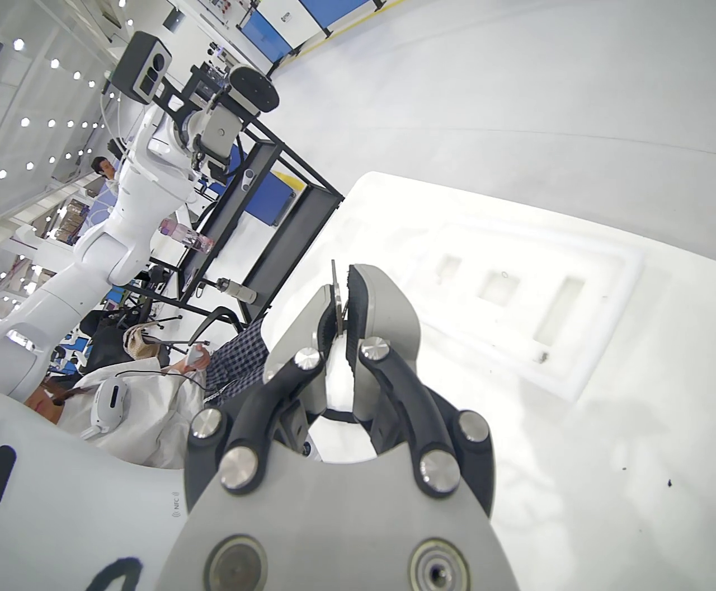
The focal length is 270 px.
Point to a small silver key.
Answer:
[338,299]

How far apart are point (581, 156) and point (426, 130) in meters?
0.902

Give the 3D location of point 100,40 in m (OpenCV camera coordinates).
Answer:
(-4.188, -4.079, 3.955)

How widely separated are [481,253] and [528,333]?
6.02 inches

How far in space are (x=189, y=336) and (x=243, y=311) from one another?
76.99 inches

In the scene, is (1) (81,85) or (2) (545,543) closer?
(2) (545,543)

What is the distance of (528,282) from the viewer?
380mm

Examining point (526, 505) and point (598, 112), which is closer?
point (526, 505)

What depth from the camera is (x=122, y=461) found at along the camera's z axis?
1.261 ft

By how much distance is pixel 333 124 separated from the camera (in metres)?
2.528

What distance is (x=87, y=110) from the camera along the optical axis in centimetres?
457.9

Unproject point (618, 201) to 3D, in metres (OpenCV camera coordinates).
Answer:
(0.921, -0.271, 0.831)

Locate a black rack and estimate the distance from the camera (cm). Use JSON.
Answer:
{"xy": [294, 245], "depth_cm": 135.2}

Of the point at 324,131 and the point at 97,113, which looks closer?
the point at 324,131

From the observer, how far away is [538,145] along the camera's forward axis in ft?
3.605

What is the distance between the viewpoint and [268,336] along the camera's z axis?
795mm

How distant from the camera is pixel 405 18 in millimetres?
2456

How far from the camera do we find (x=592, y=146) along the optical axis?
94.9cm

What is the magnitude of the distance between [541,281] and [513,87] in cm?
148.5
